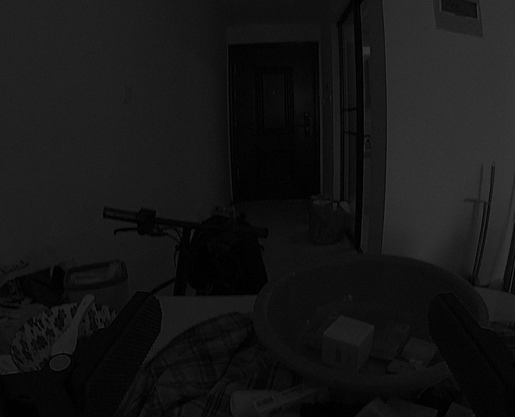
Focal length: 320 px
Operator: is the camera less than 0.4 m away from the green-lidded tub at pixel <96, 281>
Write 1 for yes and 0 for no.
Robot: 0
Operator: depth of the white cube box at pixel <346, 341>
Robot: 0.41 m
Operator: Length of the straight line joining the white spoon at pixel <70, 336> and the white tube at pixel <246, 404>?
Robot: 0.31 m
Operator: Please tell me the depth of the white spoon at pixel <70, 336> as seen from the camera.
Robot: 0.44 m
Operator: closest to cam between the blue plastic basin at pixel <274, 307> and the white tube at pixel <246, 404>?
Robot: The white tube
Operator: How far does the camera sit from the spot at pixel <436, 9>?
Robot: 1.32 m
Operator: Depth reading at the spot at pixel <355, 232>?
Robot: 2.80 m
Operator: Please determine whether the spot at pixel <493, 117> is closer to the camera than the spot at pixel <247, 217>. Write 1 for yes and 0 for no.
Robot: 1
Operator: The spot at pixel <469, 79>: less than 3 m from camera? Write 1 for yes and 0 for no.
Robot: 1
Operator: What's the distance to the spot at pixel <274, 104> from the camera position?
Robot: 4.17 m
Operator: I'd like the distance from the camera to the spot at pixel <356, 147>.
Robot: 2.63 m
